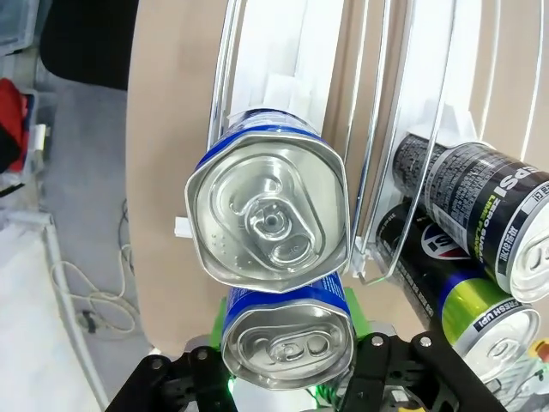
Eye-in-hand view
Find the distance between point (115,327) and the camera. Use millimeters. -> about 1451 mm
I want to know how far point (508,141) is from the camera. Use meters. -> about 0.227 m
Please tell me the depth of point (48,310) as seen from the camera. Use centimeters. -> about 124.4 cm
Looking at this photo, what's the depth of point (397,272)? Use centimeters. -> about 19.6 cm
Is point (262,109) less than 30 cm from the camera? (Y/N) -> Y
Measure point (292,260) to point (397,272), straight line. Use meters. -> about 0.115 m
